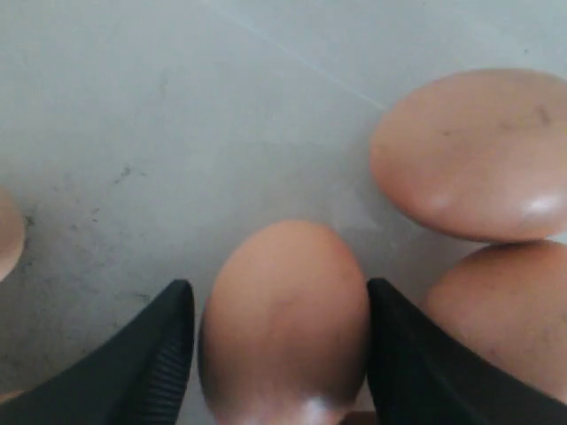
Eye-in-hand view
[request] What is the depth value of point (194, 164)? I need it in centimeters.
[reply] 14.0 centimeters
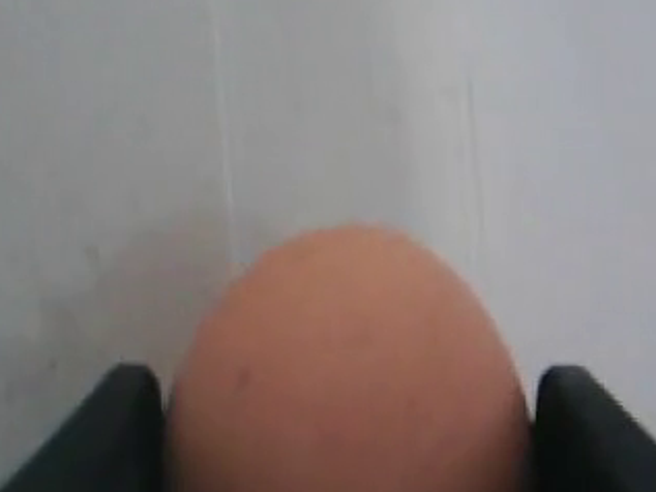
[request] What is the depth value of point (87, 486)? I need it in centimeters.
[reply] 9.2 centimeters
